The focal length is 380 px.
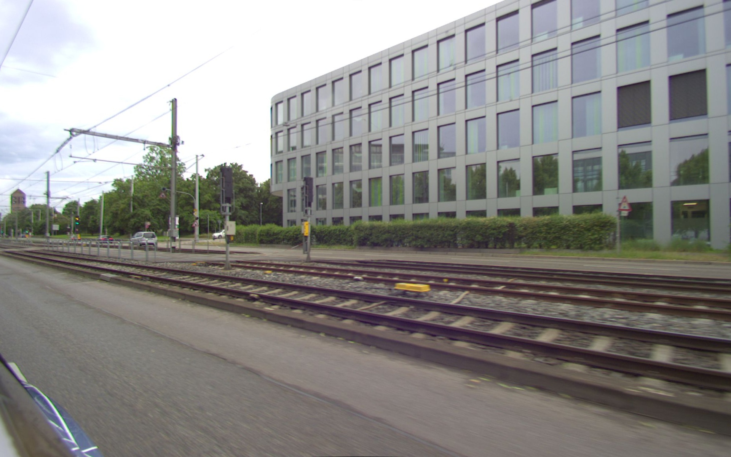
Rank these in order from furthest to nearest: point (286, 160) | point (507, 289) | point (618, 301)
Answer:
point (286, 160) → point (507, 289) → point (618, 301)

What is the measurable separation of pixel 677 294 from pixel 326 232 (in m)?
26.7

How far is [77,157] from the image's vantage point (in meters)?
22.5

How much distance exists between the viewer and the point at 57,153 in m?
24.7

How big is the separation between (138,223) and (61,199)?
37.3 feet

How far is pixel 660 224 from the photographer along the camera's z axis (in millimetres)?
21865

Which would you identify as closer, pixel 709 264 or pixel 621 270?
pixel 621 270

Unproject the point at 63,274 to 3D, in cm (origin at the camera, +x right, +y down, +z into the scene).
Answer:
(-1160, 179, 1486)

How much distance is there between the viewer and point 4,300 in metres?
8.76

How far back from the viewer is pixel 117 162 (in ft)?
78.6

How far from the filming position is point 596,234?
1909 cm

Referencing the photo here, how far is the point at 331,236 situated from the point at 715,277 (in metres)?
25.6

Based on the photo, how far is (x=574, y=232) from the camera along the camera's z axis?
19751 millimetres

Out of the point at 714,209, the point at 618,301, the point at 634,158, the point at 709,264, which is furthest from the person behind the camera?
the point at 634,158

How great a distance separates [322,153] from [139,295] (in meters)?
33.7

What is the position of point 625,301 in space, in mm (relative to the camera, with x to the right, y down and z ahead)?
(4646, 1252, 6643)

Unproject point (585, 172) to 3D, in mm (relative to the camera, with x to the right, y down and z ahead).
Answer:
(16852, -3942, 28334)

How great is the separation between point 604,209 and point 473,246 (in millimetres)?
8384

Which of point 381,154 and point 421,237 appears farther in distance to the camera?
point 381,154

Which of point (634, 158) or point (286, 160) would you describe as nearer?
point (634, 158)

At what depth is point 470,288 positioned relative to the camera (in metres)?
8.62

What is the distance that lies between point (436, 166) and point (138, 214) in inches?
2300

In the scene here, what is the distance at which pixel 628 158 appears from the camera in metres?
26.5
